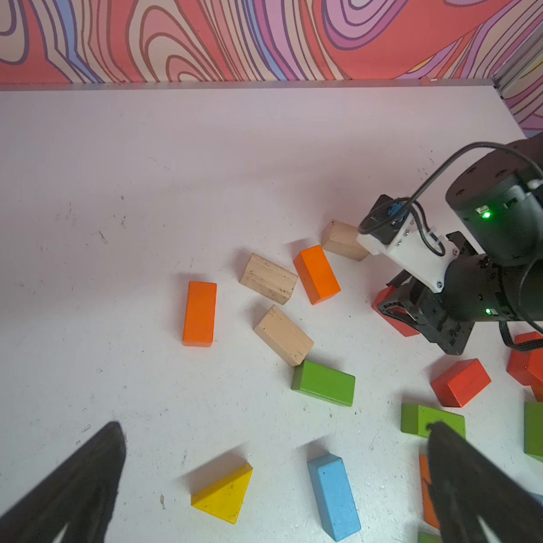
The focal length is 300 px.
closest to end effector among the orange block at (310,263) and the yellow triangle at (220,498) = yellow triangle
fingertip plane to the light blue brick at (337,510) (meters) = 0.093
the light blue brick at (337,510) lateral offset from the gripper axis (meters) = 0.061 right
Up or down in image to aim the fingers at the light blue brick at (337,510) = down
